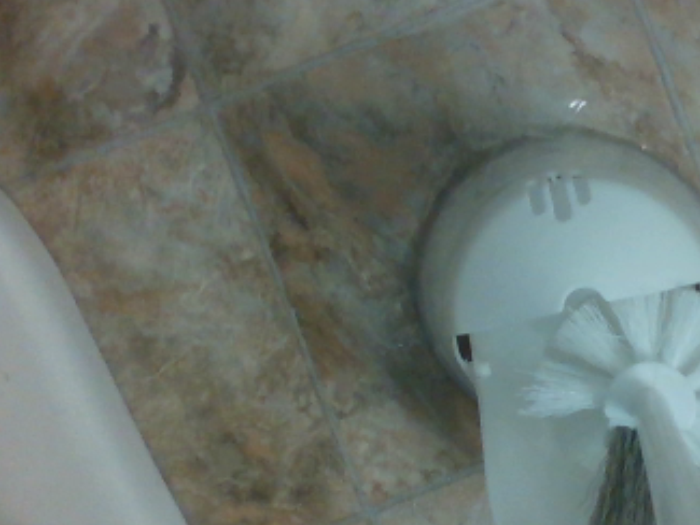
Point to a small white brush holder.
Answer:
(552, 244)

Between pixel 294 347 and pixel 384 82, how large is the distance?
126mm

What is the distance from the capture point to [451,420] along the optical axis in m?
0.59

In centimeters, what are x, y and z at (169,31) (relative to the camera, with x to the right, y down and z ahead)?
(-8.0, -10.4, 60.0)

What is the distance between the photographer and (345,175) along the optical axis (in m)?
0.59

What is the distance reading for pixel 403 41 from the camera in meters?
0.58

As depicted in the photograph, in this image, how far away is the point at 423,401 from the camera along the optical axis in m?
0.59

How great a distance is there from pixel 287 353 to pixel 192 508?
8.3 centimetres

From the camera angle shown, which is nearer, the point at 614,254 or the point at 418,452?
the point at 614,254

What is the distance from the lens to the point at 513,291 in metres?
0.41

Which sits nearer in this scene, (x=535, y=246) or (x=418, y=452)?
(x=535, y=246)

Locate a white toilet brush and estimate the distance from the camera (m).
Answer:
(647, 375), 0.388 m

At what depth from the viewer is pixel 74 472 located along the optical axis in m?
0.59

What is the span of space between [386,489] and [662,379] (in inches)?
9.04

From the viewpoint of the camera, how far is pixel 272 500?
600 millimetres

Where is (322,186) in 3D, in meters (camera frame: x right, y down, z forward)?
(-0.013, -0.034, 0.592)

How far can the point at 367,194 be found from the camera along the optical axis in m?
0.59

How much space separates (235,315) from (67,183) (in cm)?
9.6
